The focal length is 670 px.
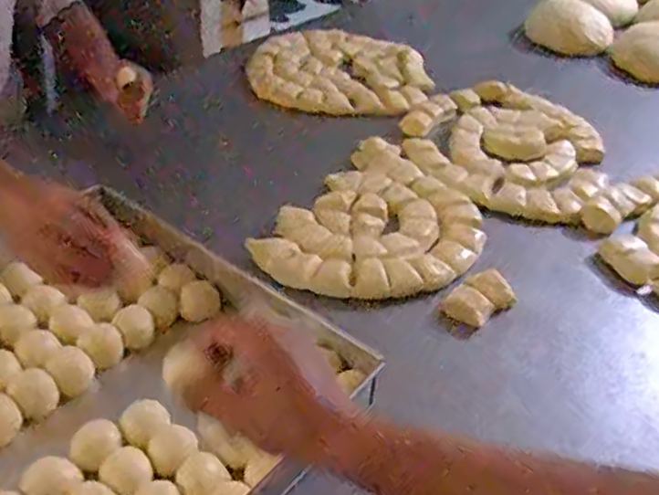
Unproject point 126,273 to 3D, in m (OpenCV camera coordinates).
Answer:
(-0.213, 0.027, 0.702)

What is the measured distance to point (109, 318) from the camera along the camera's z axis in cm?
66.6

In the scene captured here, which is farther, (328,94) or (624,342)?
(328,94)

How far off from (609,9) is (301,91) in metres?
0.697

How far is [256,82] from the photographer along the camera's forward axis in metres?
1.043

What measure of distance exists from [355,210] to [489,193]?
0.184m

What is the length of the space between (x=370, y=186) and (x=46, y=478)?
51.4 cm

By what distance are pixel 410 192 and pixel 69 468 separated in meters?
0.513

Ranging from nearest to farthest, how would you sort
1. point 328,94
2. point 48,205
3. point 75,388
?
point 75,388, point 48,205, point 328,94

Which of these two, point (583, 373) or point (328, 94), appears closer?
point (583, 373)

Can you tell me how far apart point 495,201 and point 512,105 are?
0.740ft

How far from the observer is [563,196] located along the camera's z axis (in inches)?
33.51

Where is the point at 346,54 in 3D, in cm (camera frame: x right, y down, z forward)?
(2.8, -32.2, 111.9)

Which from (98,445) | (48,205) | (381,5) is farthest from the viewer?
(381,5)

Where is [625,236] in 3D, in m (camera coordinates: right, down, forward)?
(0.358, -0.014, 0.810)

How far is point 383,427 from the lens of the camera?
0.571 meters

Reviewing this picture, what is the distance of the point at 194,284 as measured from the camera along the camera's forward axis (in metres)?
0.699

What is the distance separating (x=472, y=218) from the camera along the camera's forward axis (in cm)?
82.3

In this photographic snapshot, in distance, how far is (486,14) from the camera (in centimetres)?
155.6

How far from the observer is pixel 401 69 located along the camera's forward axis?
109.8 cm

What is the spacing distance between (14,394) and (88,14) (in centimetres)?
61.5

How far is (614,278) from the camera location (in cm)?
76.9

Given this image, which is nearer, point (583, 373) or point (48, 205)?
point (583, 373)
